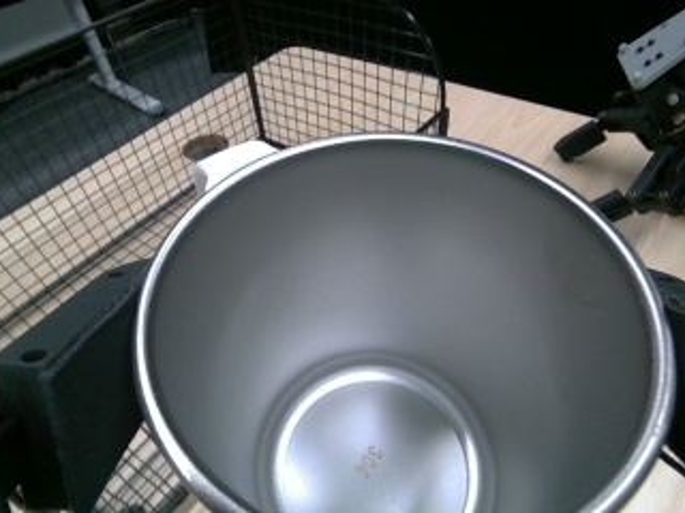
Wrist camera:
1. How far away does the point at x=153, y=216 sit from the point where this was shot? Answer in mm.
~417 mm
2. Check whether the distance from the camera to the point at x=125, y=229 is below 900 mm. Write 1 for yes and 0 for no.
1
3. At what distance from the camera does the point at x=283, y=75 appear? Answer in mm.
~612 mm
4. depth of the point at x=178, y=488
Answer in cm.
~25.7 cm
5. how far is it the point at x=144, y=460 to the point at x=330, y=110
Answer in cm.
~41.2 cm
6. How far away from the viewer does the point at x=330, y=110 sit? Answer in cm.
~54.2 cm
